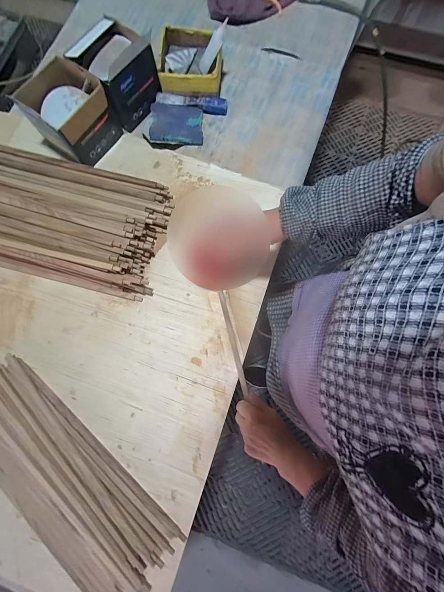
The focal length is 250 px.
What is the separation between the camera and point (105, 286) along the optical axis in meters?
0.514

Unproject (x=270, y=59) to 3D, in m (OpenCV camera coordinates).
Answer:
(0.121, -0.590, 0.626)

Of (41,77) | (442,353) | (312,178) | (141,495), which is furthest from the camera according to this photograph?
(312,178)

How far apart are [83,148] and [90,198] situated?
0.117 metres

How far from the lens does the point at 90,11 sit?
66.3 cm

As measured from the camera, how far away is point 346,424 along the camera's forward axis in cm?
20.9

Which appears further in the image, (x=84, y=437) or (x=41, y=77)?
(x=41, y=77)

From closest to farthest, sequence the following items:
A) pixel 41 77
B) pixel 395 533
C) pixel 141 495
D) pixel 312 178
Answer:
pixel 395 533, pixel 141 495, pixel 41 77, pixel 312 178

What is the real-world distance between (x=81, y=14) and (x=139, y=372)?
3.062 feet

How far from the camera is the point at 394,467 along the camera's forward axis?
0.171 meters

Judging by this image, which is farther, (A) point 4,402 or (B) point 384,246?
(A) point 4,402

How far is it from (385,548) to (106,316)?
50.7cm

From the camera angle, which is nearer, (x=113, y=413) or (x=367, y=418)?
(x=367, y=418)

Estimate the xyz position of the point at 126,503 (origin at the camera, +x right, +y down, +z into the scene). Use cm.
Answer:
(-16.4, 35.7, 43.1)

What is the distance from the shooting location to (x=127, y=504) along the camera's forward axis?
0.430 m

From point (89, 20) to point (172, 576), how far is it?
4.154ft

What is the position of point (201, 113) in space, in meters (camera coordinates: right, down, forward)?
(-0.049, -0.431, 0.592)

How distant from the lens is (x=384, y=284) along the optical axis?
0.646 feet

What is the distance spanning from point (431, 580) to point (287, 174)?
60.6 centimetres

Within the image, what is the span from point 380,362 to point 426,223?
11.1 centimetres

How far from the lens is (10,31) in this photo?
4.532 ft

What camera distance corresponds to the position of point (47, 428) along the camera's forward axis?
0.455 m

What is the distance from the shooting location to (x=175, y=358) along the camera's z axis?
492 millimetres
